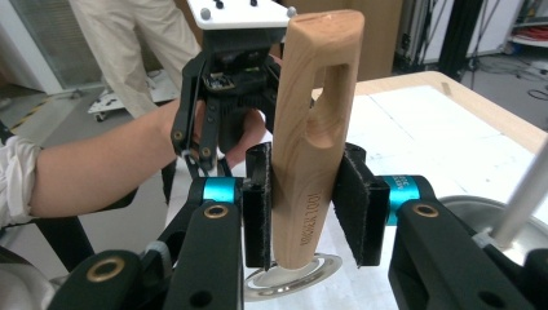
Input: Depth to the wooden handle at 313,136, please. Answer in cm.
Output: 8.5 cm
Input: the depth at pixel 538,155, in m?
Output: 0.210 m
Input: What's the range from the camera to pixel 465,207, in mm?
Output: 317 mm
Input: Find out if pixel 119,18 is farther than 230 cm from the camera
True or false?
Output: false
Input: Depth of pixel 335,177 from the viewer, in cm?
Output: 9.4 cm
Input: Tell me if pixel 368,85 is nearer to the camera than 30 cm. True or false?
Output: false
